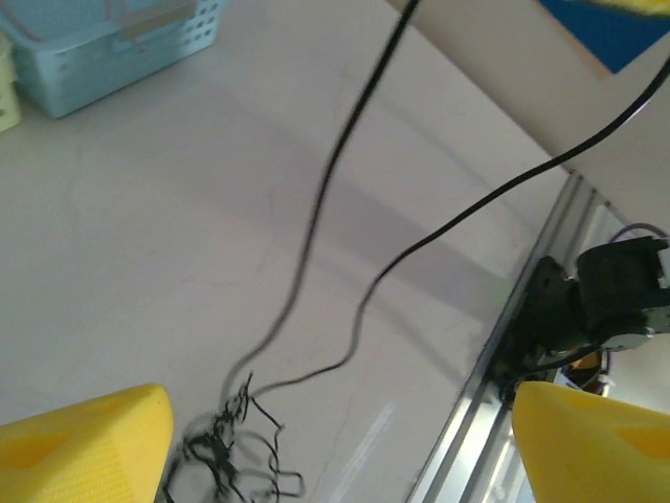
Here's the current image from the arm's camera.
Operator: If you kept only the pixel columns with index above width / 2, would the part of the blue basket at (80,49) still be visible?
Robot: no
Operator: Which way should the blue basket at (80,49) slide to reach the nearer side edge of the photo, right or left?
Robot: left
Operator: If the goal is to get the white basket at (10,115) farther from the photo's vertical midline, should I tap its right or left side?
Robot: right
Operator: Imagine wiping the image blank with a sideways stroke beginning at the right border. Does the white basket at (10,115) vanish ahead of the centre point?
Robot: no
